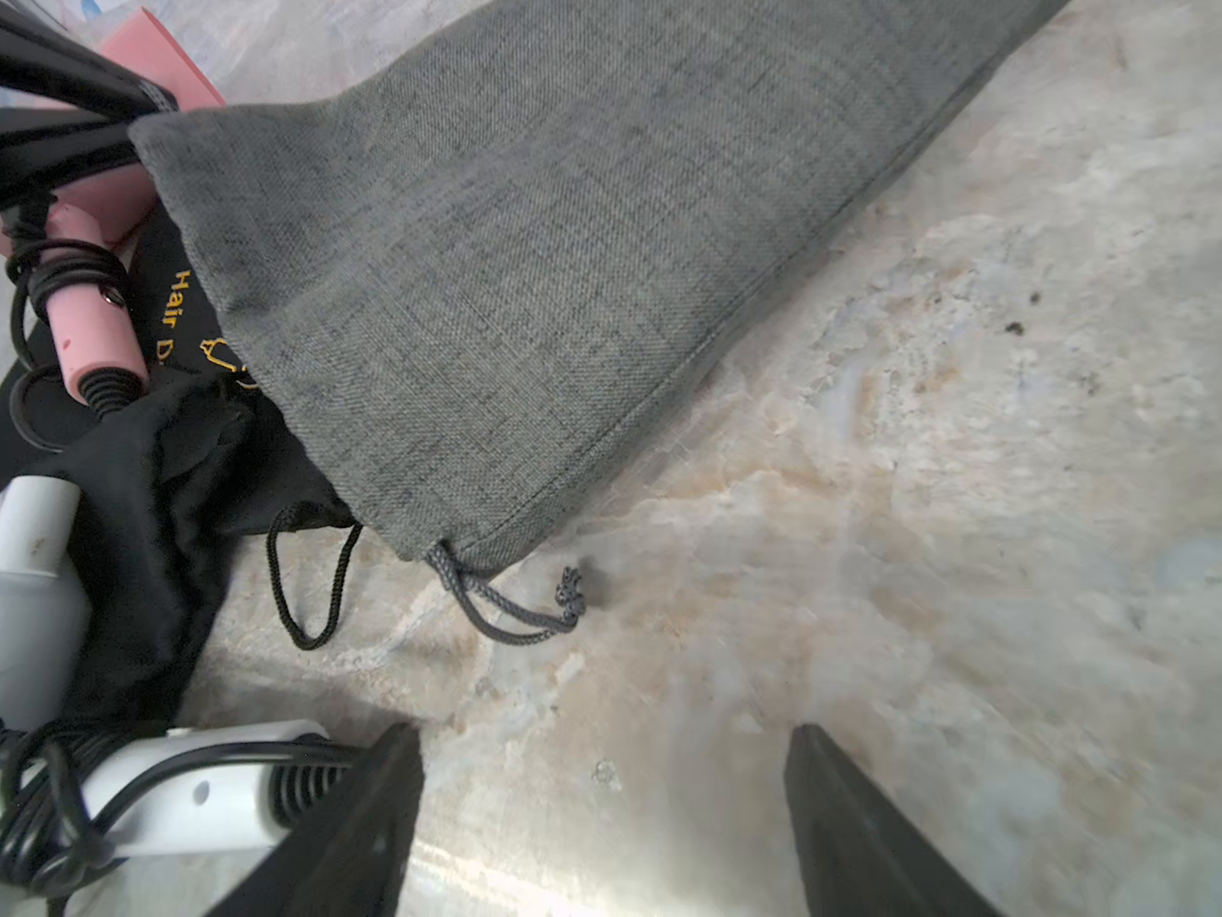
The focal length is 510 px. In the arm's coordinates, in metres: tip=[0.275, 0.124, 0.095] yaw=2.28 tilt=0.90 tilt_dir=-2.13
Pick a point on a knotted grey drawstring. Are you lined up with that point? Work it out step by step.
Knotted grey drawstring: pixel (460, 584)
Where the gripper would land if it went straight down: (702, 720)
Error right in the picture ~ -0.057 m
Error up in the picture ~ 0.035 m
Picture right, in the arm's axes = (cos(yaw), sin(yaw)) = (cos(2.28), sin(2.28)) = (-0.651, 0.759)
Picture up, in the arm's axes = (-sin(yaw), cos(yaw)) = (-0.759, -0.651)
Move = error right * picture right + error up * picture up = -0.057 * (-0.651, 0.759) + 0.035 * (-0.759, -0.651) = (0.011, -0.066) m
Goal = tip + move = (0.275, 0.124) + (0.011, -0.066) = (0.286, 0.058) m
Length of the move = sqrt(0.011**2 + (-0.066)**2) = 0.067 m
Lined up (within 0.02 m)? 0.067 >= 0.02, so no
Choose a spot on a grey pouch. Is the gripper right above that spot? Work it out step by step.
Grey pouch: pixel (491, 243)
Where the gripper would land if it went straight down: (702, 720)
Error right in the picture ~ -0.042 m
Error up in the picture ~ 0.127 m
Picture right, in the arm's axes = (cos(yaw), sin(yaw)) = (cos(2.28), sin(2.28)) = (-0.651, 0.759)
Picture up, in the arm's axes = (-sin(yaw), cos(yaw)) = (-0.759, -0.651)
Move = error right * picture right + error up * picture up = -0.042 * (-0.651, 0.759) + 0.127 * (-0.759, -0.651) = (-0.069, -0.115) m
Goal = tip + move = (0.275, 0.124) + (-0.069, -0.115) = (0.206, 0.009) m
Length of the move = sqrt((-0.069)**2 + (-0.115)**2) = 0.134 m
Lined up (within 0.02 m)? 0.134 >= 0.02, so no
